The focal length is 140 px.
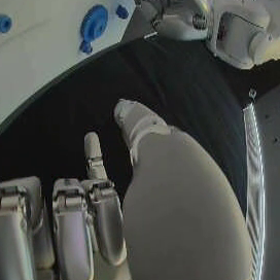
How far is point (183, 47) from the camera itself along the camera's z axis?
161.0cm

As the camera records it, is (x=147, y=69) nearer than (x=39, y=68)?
No

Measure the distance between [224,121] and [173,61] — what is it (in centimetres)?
80.2

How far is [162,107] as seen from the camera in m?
0.897

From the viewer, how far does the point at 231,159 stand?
1235 millimetres

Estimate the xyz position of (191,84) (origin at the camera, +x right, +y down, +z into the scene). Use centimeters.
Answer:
(51.2, -44.5, 129.7)

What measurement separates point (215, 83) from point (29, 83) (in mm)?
2096

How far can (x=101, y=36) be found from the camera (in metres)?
0.279

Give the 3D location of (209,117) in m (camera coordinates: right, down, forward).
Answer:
(0.676, -0.187, 1.262)

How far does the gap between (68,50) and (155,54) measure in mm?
1043

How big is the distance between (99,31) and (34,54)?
123 mm

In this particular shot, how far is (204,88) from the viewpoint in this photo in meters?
1.440

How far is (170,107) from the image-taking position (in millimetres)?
954

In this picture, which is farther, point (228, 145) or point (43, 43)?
point (228, 145)

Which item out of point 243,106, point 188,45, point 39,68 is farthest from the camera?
point 243,106

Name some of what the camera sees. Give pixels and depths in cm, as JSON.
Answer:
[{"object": "gear", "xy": [95, 22], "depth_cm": 20.7}]

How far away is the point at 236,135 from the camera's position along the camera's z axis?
1514 mm

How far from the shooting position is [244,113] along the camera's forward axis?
2.142m
